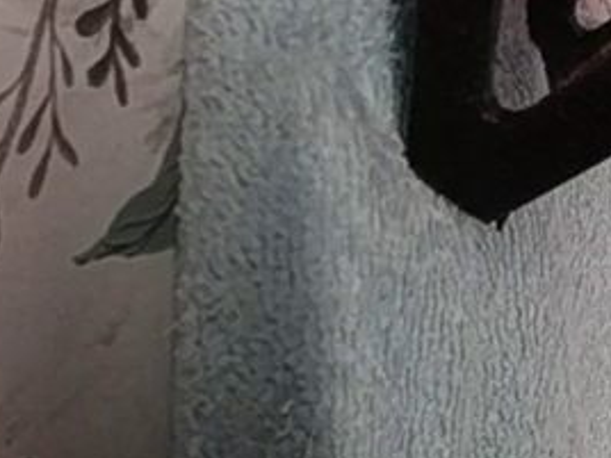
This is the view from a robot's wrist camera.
Of point (593, 283) and point (356, 26), which one is farther from the camera?

point (593, 283)

